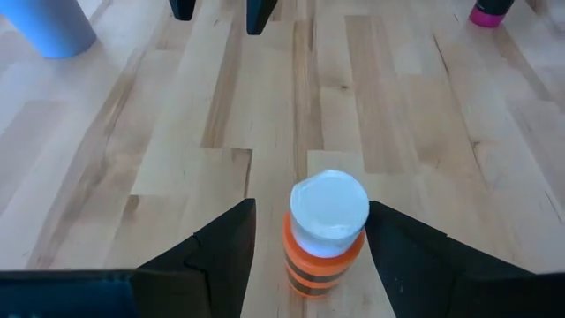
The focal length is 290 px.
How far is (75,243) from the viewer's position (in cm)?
19.1

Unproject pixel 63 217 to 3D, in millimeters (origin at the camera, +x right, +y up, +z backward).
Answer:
(-158, -40, -201)

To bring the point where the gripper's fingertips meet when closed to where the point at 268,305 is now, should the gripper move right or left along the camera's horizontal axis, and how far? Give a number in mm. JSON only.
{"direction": "left", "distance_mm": 20}

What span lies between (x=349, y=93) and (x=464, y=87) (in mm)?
110

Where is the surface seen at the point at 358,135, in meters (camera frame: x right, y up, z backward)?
(0.061, 0.022, -0.237)

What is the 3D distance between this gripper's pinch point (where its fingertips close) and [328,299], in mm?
89

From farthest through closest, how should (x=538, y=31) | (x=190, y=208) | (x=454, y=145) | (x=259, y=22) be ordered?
(x=538, y=31) → (x=454, y=145) → (x=190, y=208) → (x=259, y=22)

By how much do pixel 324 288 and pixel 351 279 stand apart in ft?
0.138

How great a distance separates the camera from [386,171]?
0.715ft

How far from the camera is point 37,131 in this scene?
0.806 feet

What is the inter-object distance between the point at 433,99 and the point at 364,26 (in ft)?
0.406

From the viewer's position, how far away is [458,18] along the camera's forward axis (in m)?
0.330

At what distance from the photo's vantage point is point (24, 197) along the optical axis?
211 millimetres

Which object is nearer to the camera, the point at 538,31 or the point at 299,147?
the point at 299,147

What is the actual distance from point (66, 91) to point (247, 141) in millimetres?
191

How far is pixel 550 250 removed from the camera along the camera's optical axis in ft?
0.600

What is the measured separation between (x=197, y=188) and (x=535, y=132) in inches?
10.97

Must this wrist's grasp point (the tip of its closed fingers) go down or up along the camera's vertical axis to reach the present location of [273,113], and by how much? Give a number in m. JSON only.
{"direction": "up", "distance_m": 0.061}

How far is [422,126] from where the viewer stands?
0.242 metres

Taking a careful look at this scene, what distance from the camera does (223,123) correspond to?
9.74 inches

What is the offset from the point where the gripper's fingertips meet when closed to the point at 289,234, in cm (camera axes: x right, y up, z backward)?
(-0.8, -1.0, -0.6)

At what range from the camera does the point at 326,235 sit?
91 mm

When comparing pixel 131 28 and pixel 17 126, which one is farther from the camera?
pixel 131 28

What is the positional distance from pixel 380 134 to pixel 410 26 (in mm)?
170

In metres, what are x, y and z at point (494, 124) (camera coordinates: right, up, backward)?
(0.179, 0.031, -0.242)

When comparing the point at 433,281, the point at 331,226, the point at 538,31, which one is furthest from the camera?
the point at 538,31

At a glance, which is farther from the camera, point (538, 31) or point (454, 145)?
point (538, 31)
